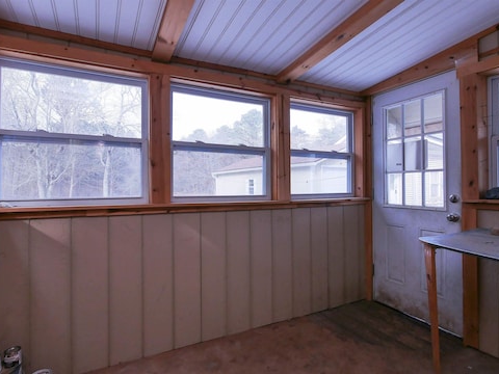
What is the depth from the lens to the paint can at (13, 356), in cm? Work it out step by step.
Edges: (12, 346), (12, 367)
Real span across the view: about 12.3 cm
Apparent span = 367 - 346 = 21 px
Focal length: about 280 px
Depth = focal length * real span / apparent span = 280 * 12.3 / 21 = 164.0 cm
